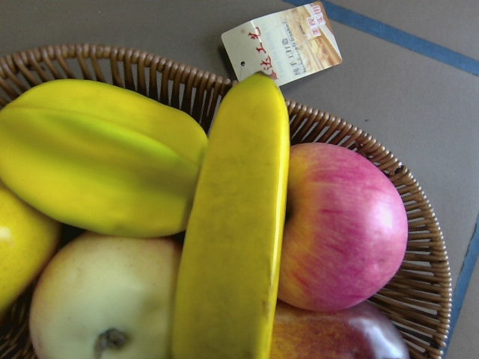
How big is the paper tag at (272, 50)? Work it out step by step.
Physical size ≈ 7.1 cm
Edges: (232, 65), (331, 29)
Size in the image = √((331 − 232)² + (65 − 29)²) = 105 px
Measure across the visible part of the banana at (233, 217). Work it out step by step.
Physical size ≈ 3.6 cm
Edges: (191, 213), (283, 222)
Size in the image = √((283 − 191)² + (222 − 213)²) = 92 px
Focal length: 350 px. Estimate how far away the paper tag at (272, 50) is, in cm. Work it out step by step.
Depth = focal length × physical size / size in the image = 350 × 7.1 / 105 = 23.7 cm
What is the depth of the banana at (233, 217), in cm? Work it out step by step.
Depth = focal length × physical size / size in the image = 350 × 3.6 / 92 = 13.7 cm
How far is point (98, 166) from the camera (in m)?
0.15
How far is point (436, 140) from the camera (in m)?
0.24
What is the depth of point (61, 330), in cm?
13.8
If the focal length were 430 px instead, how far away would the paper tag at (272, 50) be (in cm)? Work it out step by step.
Depth = focal length × physical size / size in the image = 430 × 7.1 / 105 = 29.1 cm
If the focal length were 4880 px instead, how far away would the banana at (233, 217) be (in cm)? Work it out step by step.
Depth = focal length × physical size / size in the image = 4880 × 3.6 / 92 = 191.0 cm
